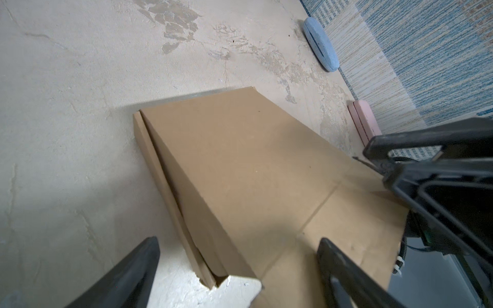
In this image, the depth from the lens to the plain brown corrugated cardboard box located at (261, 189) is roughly 0.120 m.
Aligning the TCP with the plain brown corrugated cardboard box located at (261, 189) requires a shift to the right.
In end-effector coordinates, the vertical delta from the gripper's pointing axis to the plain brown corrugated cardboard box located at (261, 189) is 0.010 m up.
